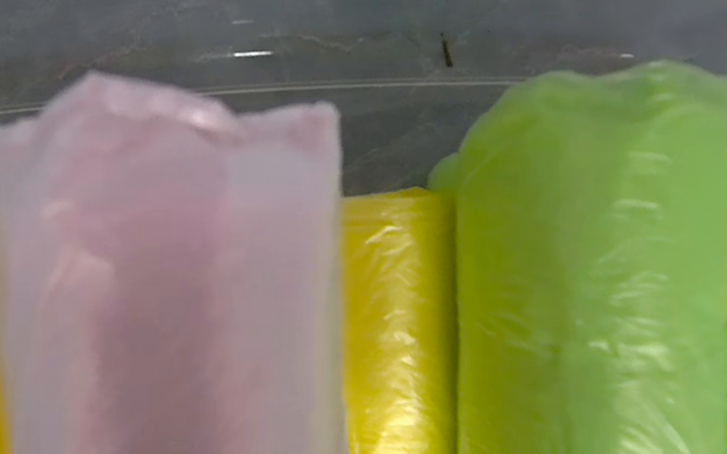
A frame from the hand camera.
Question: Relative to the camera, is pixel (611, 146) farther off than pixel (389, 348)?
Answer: No

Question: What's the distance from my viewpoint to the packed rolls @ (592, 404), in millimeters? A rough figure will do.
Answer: The scene depth at the packed rolls @ (592, 404) is 121 mm.

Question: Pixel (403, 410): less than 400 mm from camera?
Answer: Yes

